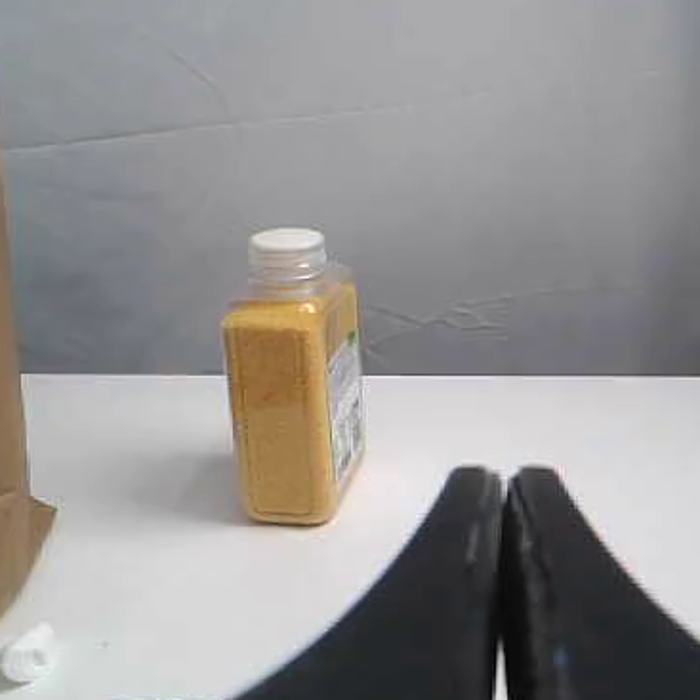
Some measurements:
Are the jaws located left of the yellow bottle in this frame? True or false? -> false
Does pushing the gripper 50 centimeters ahead make its fingertips overshoot the yellow bottle? True or false? -> true
